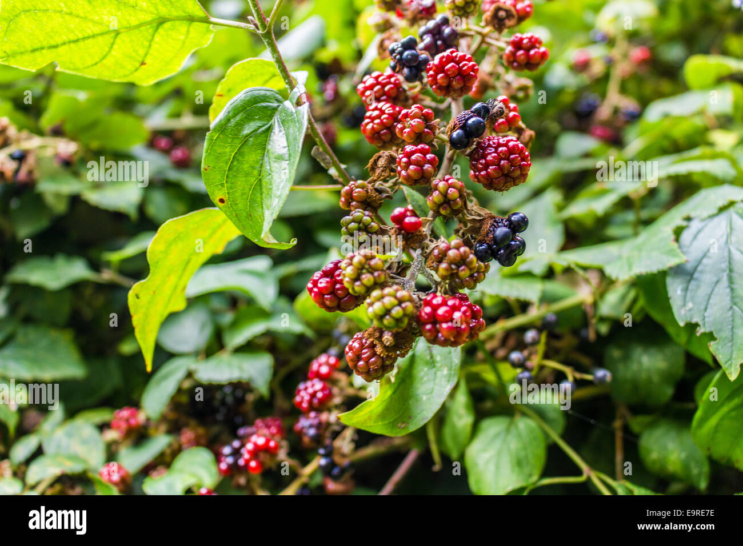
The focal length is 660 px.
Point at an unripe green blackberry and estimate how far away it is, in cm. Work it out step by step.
Pixel: (457, 264)
Opposite edges: (431, 250), (483, 279)
Span in the image = sqrt((483 - 431)^2 + (279 - 250)^2) = 60 px
Real span: about 1.4 cm
Depth = focal length * real span / span in the image = 660 * 1.4 / 60 = 15.4 cm
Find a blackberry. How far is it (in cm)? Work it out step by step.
Pixel: (408, 59)
Opposite edges: (398, 41), (418, 79)
Span in the image = sqrt((418 - 398)^2 + (79 - 41)^2) = 43 px
Real span: about 1.2 cm
Depth = focal length * real span / span in the image = 660 * 1.2 / 43 = 18.4 cm
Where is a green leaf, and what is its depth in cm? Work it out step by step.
Pixel: (171, 257)
Opposite edges: (138, 341), (212, 209)
Span in the image = sqrt((212 - 138)^2 + (341 - 209)^2) = 151 px
Real span: about 4.4 cm
Depth = focal length * real span / span in the image = 660 * 4.4 / 151 = 19.2 cm
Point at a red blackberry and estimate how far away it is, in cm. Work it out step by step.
Pixel: (450, 320)
Opposite edges: (418, 316), (484, 323)
Span in the image = sqrt((484 - 418)^2 + (323 - 316)^2) = 66 px
Real span: about 1.5 cm
Depth = focal length * real span / span in the image = 660 * 1.5 / 66 = 15.0 cm
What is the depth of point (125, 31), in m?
0.174
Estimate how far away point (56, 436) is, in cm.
25.5
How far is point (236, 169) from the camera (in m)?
0.164
